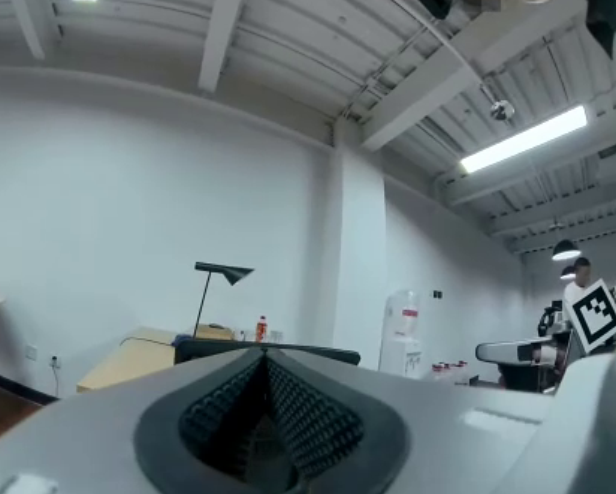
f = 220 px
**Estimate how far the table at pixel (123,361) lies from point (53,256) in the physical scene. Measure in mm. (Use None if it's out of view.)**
1145mm

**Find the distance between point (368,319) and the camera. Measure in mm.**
1866mm

